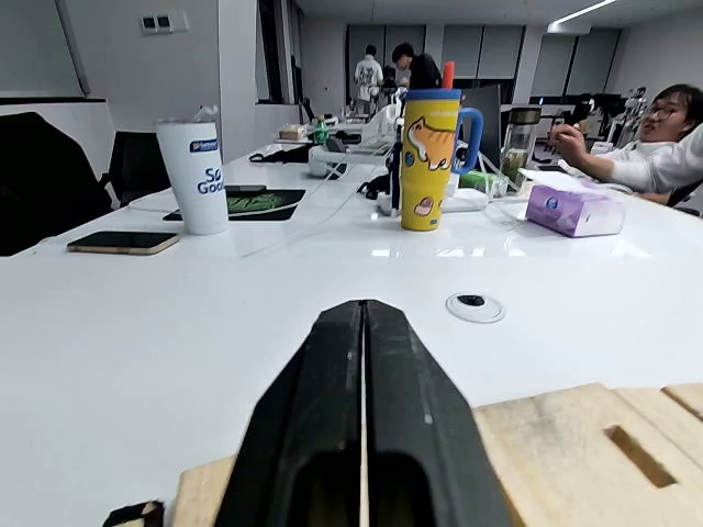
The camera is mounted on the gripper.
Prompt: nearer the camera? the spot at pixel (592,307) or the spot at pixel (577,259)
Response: the spot at pixel (592,307)

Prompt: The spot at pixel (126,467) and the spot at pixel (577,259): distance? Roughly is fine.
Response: about 53 cm

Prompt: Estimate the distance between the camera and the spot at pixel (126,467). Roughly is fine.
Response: about 19 cm

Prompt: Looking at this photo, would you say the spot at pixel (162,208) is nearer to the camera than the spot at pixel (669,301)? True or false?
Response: false

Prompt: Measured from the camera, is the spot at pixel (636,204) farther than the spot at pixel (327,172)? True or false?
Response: false

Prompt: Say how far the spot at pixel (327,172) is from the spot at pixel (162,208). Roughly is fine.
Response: about 47 cm

